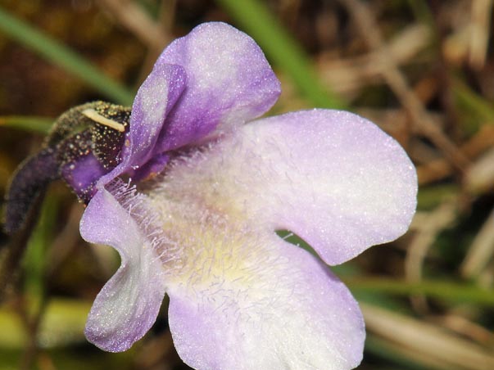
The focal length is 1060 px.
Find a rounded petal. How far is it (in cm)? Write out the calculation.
Pixel: (310, 178)
Edge pixels: (174, 166), (415, 196)
Apparent size = sqrt((415 - 174)^2 + (196 - 166)^2) = 243 px
Real size ≈ 1.2 cm
Depth = focal length * real size / apparent size = 1060 * 1.2 / 243 = 5.2 cm
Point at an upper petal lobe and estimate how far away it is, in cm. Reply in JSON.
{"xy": [216, 83], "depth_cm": 5.2}
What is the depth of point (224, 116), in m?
0.054
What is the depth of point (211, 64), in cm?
5.1
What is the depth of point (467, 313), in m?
0.079
